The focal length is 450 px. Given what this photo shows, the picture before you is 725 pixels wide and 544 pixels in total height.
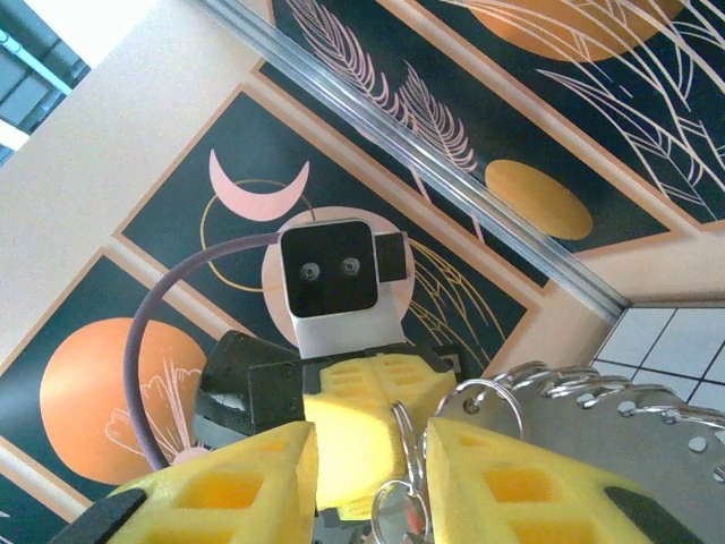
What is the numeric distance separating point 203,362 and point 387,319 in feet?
1.91

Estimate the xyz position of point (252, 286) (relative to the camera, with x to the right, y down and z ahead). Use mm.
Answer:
(-179, 15, 728)

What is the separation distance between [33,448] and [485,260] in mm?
775

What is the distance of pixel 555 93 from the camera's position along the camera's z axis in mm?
453

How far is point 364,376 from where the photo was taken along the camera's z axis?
0.520 feet

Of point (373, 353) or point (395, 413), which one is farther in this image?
point (373, 353)

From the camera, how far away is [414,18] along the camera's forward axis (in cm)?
49.6

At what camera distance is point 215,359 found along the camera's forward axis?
10.43 inches

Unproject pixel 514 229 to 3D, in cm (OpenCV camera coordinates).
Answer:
(25.5, -7.9, 74.5)

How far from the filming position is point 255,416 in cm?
18.9

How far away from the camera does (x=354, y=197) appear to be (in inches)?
29.62

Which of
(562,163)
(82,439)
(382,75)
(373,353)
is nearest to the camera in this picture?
(373,353)

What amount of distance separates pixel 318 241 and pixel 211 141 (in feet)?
2.04

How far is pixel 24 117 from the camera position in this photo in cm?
254.9

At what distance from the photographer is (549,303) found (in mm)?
763

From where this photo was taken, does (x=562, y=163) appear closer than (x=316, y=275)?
No

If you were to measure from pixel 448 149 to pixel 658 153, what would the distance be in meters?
0.32
